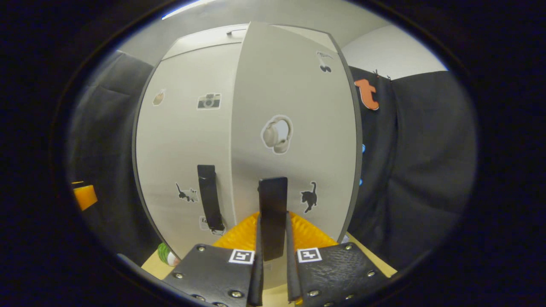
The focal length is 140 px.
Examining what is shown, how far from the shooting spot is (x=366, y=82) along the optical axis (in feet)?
2.877

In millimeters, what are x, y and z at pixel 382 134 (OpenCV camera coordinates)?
(940, -221, 916)

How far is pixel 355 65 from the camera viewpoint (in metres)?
1.040

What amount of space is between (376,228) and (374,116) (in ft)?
4.286

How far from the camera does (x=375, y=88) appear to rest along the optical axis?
2.882ft

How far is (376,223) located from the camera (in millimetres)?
1019

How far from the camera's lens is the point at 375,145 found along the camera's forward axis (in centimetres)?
92.5

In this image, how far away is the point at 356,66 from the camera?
3.391 ft

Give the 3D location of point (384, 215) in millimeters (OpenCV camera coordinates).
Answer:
(1131, 690, 956)

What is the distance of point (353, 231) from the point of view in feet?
3.342

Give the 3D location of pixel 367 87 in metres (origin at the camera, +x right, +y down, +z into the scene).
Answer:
(0.848, -0.716, 0.881)

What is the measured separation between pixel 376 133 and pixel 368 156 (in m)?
0.244

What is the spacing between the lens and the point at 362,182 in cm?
96.1

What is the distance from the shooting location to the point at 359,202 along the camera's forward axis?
38.66 inches

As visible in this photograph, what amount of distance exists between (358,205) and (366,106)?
0.977 meters

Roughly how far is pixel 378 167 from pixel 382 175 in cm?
12.3
